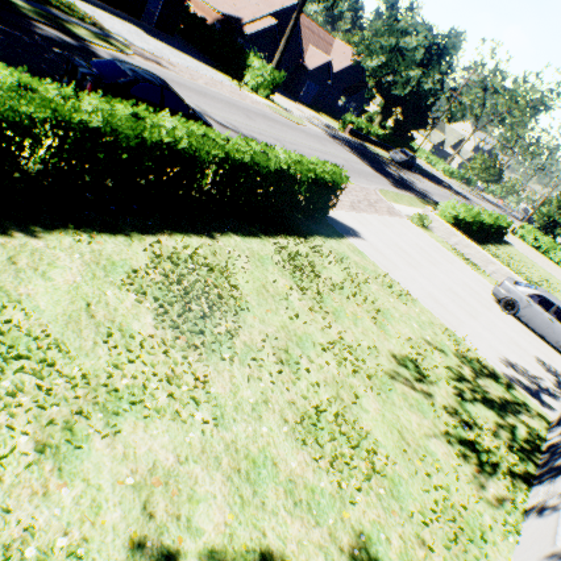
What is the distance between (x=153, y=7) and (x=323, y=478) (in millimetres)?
37156

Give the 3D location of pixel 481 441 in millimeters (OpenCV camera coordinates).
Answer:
(4143, 3316, 8904)

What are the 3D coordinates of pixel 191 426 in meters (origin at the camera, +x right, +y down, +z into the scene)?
(-1.14, 1.85, 5.45)

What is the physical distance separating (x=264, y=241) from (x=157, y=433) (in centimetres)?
679

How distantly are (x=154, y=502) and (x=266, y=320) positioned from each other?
166 inches

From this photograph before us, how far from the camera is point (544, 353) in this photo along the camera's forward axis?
652 inches

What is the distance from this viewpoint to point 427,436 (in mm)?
8028

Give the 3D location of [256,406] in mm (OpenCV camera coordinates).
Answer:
(-367, 1852, 6319)

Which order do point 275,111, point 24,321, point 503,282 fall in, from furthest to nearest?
point 275,111 → point 503,282 → point 24,321

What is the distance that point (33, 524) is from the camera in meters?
3.72

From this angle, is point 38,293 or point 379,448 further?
point 379,448

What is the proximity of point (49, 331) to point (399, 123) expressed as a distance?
2309 inches

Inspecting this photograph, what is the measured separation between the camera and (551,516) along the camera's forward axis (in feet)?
22.1

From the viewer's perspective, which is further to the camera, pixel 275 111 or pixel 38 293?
pixel 275 111

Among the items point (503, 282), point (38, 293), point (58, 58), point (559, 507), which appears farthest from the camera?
point (503, 282)

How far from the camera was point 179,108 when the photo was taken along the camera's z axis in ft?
41.9

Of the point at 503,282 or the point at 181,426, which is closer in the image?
the point at 181,426

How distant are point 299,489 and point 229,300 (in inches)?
144

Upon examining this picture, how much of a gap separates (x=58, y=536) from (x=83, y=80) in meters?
10.7

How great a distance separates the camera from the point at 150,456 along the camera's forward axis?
191 inches

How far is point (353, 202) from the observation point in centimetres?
2018

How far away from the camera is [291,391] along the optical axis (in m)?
7.00

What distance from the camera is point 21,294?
18.5 ft
